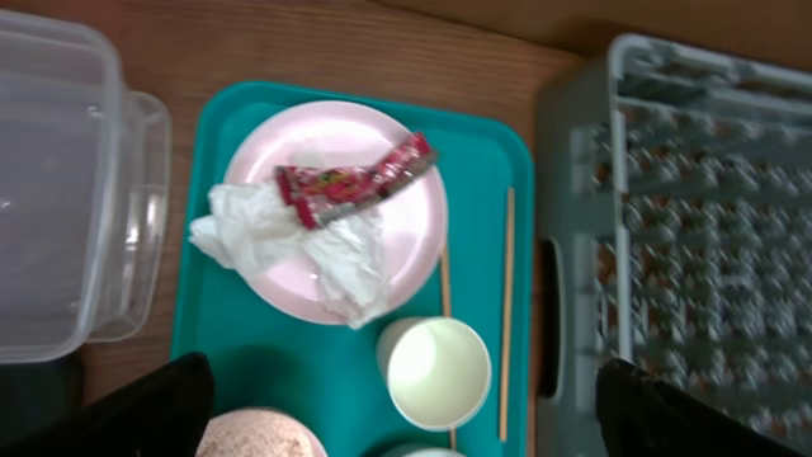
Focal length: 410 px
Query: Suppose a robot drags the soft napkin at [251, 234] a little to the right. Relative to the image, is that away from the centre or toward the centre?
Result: toward the centre
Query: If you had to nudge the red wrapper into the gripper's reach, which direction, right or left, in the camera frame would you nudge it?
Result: right
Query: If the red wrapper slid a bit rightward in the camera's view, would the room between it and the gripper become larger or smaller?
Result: smaller
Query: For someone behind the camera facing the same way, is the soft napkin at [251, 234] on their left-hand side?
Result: yes
